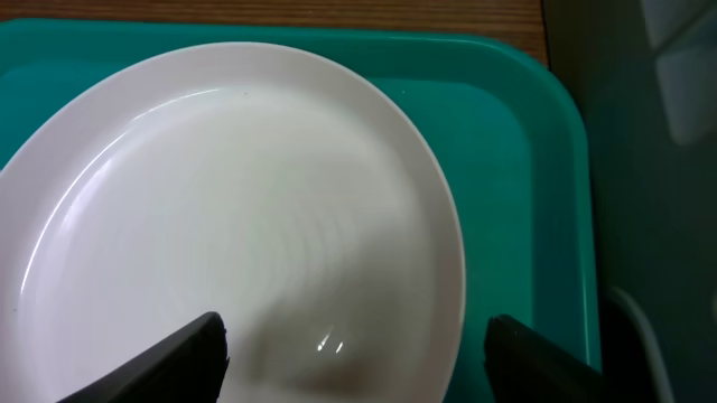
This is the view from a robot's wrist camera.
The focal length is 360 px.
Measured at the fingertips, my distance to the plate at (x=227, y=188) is 8.9 cm.
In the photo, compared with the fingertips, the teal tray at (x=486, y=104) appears higher.
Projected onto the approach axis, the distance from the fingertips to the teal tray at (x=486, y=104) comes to 8.9 cm.
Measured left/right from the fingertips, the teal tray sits 5.7 cm to the right.
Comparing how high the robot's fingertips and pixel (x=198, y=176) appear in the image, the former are lower.
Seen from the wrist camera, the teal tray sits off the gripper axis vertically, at 4.3 cm up.
